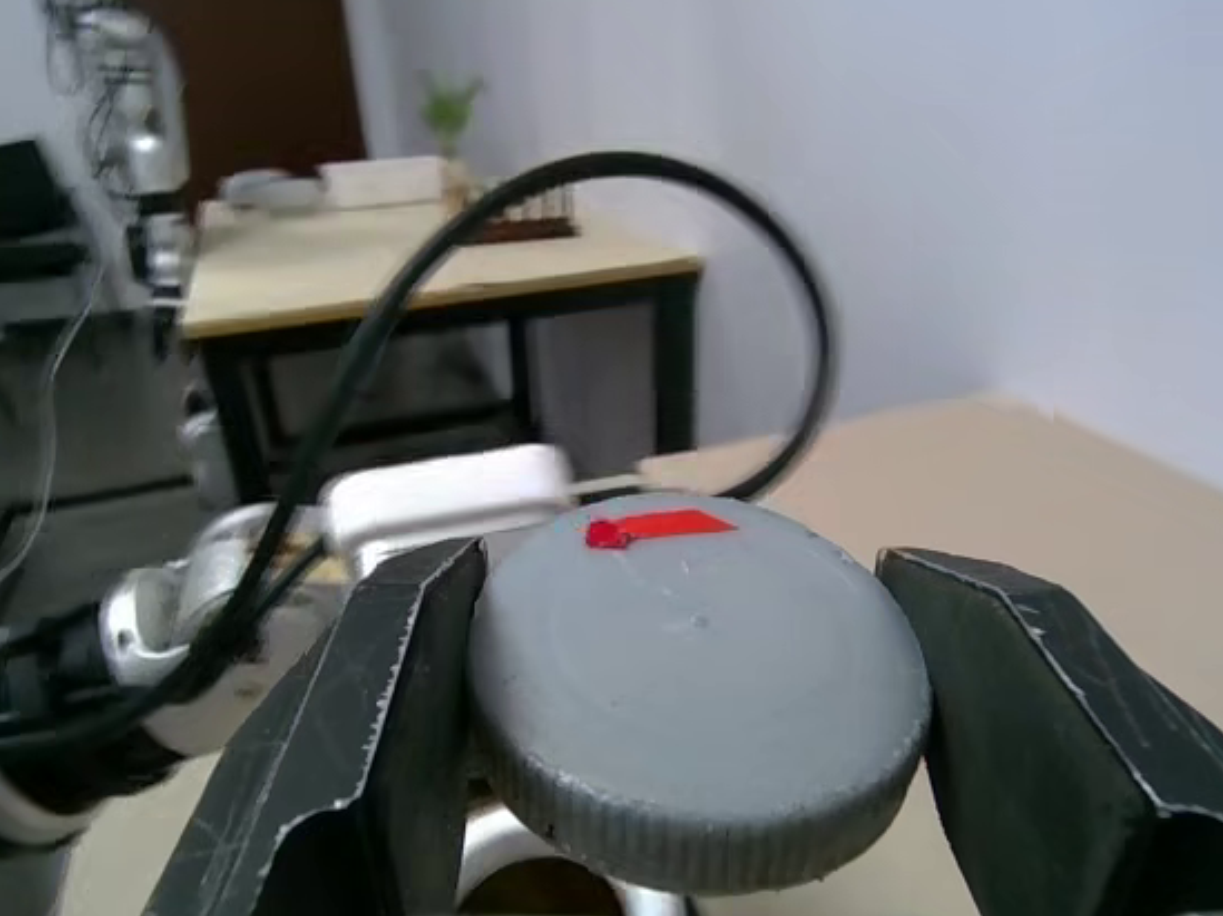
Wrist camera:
From the lens, the red strip is about 4 inches away.
